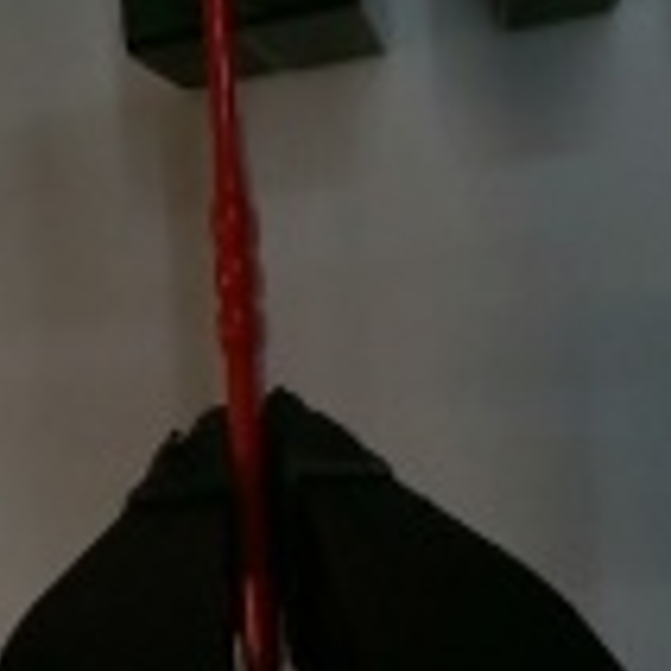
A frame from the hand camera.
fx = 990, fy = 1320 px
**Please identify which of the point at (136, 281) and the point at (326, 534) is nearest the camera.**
the point at (326, 534)

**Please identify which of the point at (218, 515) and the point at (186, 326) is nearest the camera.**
the point at (218, 515)

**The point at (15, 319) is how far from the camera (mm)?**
239 millimeters

